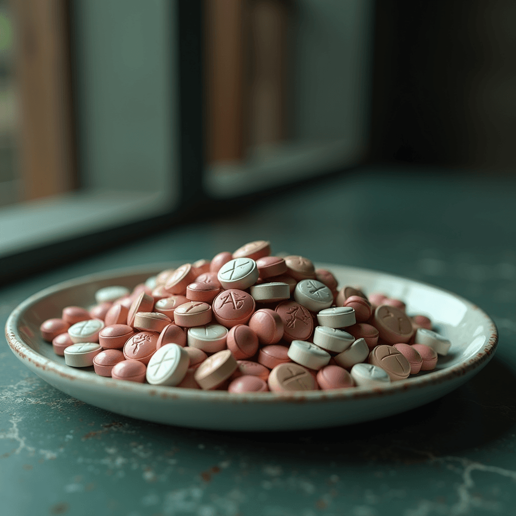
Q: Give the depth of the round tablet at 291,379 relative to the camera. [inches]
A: 8.0 in.
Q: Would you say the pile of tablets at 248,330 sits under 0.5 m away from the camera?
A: Yes.
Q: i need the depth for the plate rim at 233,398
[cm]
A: 18.8 cm.
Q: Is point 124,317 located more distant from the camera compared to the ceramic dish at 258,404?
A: Yes.
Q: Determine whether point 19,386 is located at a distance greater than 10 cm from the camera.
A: Yes.
